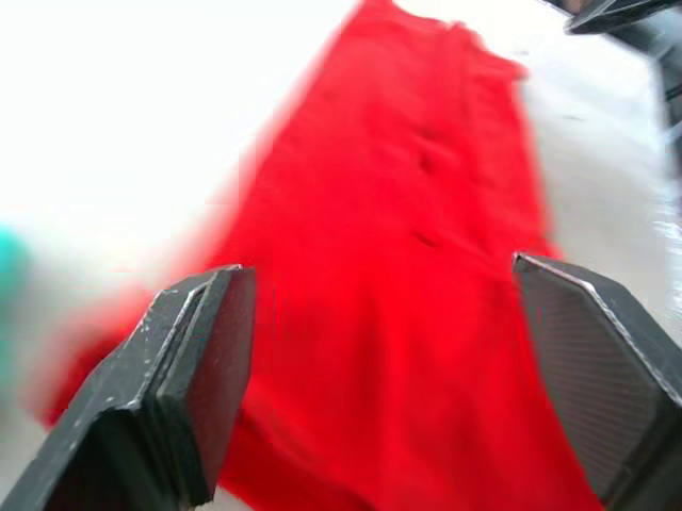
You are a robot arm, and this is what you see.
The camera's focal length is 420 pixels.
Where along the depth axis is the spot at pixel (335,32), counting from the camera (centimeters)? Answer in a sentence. The spot at pixel (335,32) is at a depth of 37.0 cm.
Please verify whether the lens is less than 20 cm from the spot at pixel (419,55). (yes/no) No
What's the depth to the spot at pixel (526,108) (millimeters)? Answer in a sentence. In camera coordinates, the spot at pixel (526,108) has a depth of 373 mm.
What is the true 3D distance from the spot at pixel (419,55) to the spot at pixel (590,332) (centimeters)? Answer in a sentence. The actual distance between the spot at pixel (419,55) and the spot at pixel (590,332) is close to 34.8 cm.
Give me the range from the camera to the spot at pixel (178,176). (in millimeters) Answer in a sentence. The camera is separated from the spot at pixel (178,176) by 222 mm.
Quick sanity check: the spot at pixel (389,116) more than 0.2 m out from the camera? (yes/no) Yes
